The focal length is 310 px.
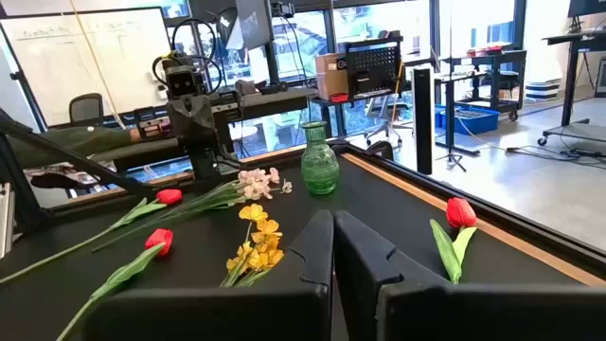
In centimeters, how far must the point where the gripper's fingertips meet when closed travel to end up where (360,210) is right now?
43.3

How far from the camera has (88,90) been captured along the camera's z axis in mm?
2774

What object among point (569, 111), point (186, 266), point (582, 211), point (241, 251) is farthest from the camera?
point (569, 111)

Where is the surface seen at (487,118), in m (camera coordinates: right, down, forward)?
(2.222, -0.658, 3.832)

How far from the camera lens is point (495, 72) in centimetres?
396.4

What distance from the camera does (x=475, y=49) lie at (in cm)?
411.3

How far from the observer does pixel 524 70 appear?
404.8 cm

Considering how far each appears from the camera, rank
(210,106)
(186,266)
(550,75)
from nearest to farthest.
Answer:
(186,266) < (210,106) < (550,75)

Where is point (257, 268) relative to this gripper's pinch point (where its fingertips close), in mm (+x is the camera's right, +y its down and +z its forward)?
(-73, 97, 258)

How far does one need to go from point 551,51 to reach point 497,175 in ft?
9.091

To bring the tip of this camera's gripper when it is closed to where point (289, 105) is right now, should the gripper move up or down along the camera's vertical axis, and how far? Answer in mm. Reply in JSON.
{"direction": "up", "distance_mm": 269}

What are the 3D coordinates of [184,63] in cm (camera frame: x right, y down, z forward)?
(-23.5, -20.2, 57.6)

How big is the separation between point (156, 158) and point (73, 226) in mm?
423

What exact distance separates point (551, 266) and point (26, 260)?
781mm

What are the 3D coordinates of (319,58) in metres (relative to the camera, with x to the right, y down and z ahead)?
(0.084, -0.929, 2.529)

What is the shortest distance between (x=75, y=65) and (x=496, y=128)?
468.6cm

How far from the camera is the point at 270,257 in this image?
38.6cm

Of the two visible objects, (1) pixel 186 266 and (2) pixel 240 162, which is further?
(2) pixel 240 162

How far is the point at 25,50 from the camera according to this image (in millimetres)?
2560

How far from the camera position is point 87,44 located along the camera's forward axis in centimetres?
269.9

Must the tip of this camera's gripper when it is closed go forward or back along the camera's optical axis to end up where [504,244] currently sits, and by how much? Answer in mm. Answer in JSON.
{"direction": "forward", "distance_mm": 284}

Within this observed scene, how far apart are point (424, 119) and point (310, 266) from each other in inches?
107.49

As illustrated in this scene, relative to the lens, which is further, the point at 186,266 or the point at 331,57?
the point at 331,57

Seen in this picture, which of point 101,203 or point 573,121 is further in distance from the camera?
point 573,121

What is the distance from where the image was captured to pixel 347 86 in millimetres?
2535

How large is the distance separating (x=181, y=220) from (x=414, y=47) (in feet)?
13.968

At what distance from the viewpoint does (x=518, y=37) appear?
4.442m
